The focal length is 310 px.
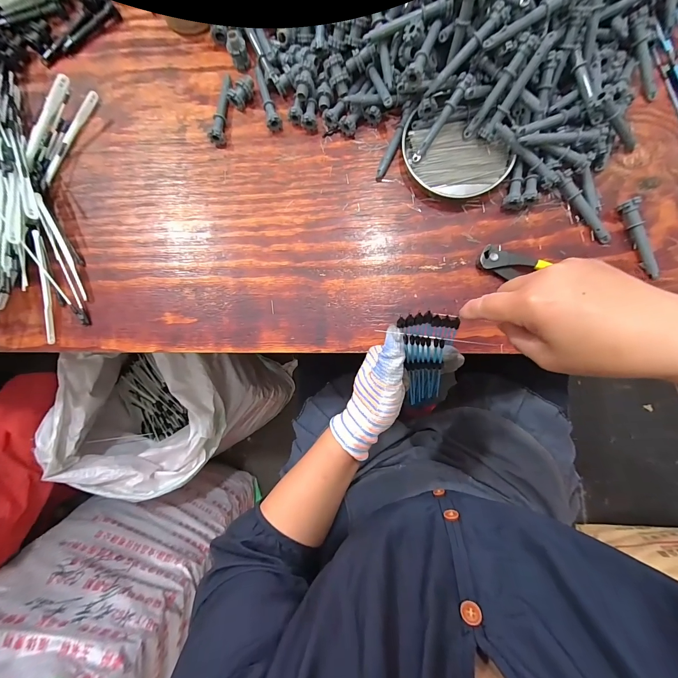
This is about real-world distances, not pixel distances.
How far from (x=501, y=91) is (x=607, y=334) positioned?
0.318 m

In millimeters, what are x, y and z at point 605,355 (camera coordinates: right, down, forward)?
(158, 10, 183)

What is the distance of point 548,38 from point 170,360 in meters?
0.752

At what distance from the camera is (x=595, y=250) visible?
1.218 ft

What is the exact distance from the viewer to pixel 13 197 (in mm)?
378

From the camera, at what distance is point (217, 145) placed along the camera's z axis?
1.337ft

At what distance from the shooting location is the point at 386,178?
39.3 centimetres

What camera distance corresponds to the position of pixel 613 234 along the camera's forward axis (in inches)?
14.50

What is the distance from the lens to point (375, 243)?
387 mm

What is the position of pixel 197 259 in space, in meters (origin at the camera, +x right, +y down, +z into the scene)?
(-0.183, -0.103, 0.400)

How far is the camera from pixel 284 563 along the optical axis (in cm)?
29.8

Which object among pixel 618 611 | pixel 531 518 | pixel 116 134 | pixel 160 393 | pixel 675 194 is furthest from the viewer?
pixel 160 393

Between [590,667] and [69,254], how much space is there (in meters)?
0.606

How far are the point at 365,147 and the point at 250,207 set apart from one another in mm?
166

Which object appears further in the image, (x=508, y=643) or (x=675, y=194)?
(x=675, y=194)

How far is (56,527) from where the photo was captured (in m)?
0.625

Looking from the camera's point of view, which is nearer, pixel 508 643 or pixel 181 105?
pixel 508 643

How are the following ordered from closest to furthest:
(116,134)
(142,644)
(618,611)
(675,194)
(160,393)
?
(618,611)
(675,194)
(116,134)
(142,644)
(160,393)

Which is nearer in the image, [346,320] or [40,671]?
[346,320]

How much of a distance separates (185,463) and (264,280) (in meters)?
0.497

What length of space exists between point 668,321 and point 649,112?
1.300 ft

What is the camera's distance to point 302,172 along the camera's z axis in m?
0.399

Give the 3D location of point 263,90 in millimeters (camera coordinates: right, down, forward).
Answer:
(-98, -321, 400)
